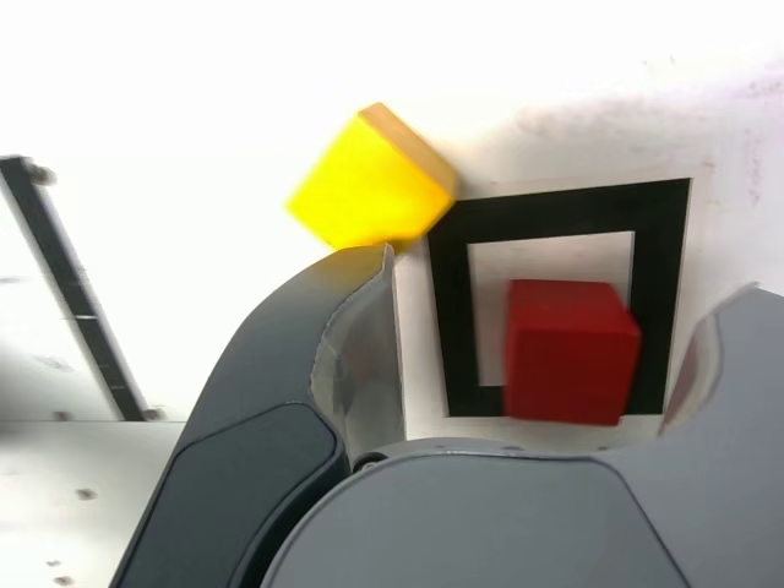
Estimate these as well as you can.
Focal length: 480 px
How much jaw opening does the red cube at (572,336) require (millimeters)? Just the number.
42

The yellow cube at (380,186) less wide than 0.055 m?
Yes.

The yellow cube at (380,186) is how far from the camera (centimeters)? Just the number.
14.8

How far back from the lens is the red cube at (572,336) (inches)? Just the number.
6.3

